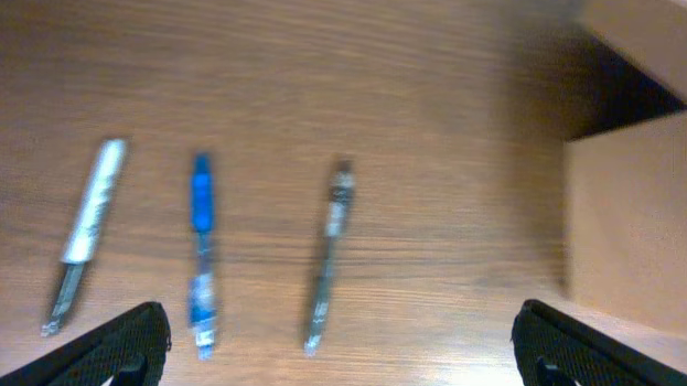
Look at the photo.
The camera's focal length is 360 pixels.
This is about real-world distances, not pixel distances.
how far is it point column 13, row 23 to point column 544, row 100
41.0 cm

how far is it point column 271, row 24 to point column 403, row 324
25.2 cm

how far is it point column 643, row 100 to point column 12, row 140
50.4 cm

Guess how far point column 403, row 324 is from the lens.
27.2 cm

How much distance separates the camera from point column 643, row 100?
31.4 cm

